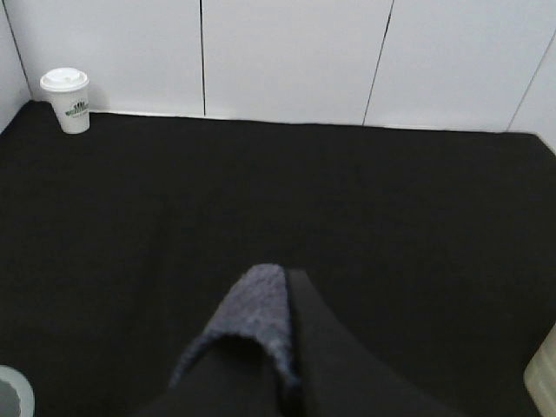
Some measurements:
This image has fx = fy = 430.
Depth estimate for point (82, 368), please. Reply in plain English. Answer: Point (82, 368) sits 54 centimetres from the camera.
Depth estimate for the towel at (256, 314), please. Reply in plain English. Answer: The towel at (256, 314) sits 9 centimetres from the camera.
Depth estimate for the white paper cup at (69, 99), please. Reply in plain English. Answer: The white paper cup at (69, 99) sits 91 centimetres from the camera.
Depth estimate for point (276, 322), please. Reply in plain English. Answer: Point (276, 322) sits 9 centimetres from the camera.
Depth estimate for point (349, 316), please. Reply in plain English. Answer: Point (349, 316) sits 63 centimetres from the camera.
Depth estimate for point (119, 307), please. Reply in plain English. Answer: Point (119, 307) sits 62 centimetres from the camera.
